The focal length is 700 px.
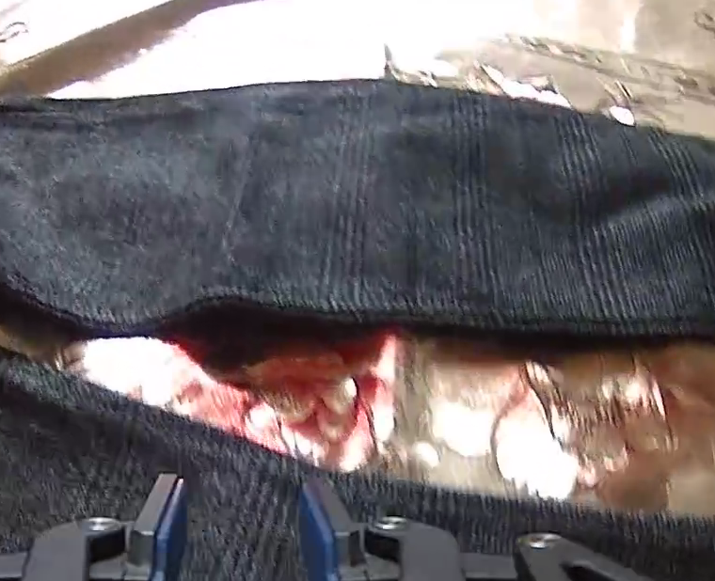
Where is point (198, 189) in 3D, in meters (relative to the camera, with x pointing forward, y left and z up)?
(0.321, 0.073, 0.048)

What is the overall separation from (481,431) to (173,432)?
0.107 meters

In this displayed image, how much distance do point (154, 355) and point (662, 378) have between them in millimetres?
199

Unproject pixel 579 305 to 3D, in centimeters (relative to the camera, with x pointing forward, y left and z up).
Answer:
(27.9, -9.2, -0.5)

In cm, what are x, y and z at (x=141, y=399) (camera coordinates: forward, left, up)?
(24.1, 7.7, -3.9)

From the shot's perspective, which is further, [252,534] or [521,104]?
[521,104]

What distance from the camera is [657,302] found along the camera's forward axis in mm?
278

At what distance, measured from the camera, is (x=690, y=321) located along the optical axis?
0.889 feet

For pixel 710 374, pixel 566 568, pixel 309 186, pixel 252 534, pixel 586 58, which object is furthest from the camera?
pixel 586 58

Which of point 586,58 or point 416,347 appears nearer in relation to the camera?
point 416,347

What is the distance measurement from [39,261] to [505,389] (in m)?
0.200

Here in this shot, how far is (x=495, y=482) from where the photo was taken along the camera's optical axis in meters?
0.225

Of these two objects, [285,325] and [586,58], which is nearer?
[285,325]

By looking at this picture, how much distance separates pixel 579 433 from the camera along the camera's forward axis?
0.243 meters

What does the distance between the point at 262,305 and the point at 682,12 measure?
1.416ft

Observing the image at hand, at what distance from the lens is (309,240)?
0.295m

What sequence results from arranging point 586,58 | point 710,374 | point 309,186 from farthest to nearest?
1. point 586,58
2. point 309,186
3. point 710,374

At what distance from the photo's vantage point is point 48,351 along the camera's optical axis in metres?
0.254

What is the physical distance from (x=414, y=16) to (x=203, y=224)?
0.809 feet

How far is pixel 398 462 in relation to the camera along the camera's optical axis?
0.229 m

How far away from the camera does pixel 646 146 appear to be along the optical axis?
1.133ft

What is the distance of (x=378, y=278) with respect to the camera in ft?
0.930

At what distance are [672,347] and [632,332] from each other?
1.9 cm
